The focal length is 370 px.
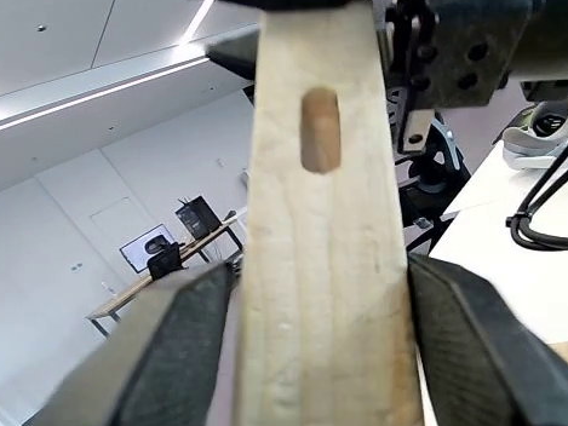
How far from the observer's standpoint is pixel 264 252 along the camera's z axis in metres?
0.091

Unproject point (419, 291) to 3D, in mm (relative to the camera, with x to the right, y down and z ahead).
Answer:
(30, 18, 80)

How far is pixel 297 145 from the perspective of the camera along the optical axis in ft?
0.343

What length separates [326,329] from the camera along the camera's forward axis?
81 millimetres

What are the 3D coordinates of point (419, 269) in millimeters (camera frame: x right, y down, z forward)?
(30, 13, 80)

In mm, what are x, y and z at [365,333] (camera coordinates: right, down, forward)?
(19, 27, 81)

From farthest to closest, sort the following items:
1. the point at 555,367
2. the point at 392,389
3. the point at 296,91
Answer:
the point at 296,91 > the point at 392,389 > the point at 555,367

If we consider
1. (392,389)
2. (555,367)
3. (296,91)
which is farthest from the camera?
(296,91)

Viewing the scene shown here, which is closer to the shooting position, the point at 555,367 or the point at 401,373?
the point at 555,367

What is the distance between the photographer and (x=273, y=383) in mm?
78

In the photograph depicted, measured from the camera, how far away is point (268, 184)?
100 millimetres

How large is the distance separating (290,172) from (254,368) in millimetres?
51

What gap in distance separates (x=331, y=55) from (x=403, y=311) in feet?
0.262

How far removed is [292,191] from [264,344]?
0.040m

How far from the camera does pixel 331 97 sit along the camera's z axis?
11.1cm

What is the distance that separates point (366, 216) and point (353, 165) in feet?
0.051

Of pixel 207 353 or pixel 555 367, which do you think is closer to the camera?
pixel 555 367

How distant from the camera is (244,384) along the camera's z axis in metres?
0.078

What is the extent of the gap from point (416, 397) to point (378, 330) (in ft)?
0.051

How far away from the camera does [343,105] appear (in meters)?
0.110

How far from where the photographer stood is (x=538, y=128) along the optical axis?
65.9 centimetres

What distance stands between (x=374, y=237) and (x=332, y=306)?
2.1cm
